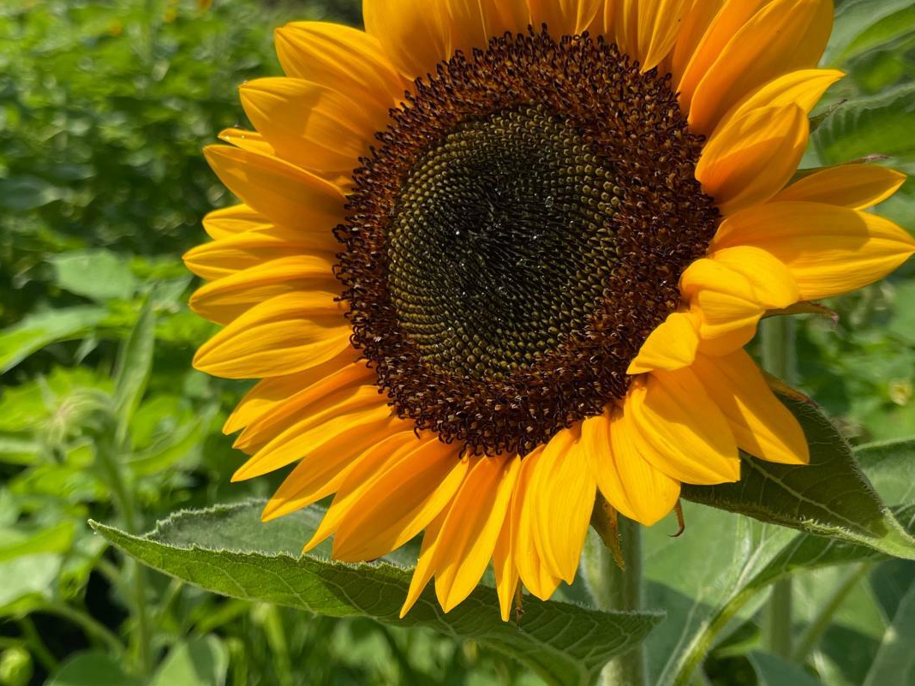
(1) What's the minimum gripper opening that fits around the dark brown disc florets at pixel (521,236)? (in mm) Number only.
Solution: 81
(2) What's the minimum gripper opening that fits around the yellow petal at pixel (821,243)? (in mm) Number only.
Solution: 15
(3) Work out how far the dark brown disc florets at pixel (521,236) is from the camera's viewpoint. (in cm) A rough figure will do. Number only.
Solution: 29
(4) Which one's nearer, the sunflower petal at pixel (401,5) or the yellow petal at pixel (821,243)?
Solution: yellow petal
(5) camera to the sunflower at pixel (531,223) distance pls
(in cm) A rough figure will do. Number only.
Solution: 29
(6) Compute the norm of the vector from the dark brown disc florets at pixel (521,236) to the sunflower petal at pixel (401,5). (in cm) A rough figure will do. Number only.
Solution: 5
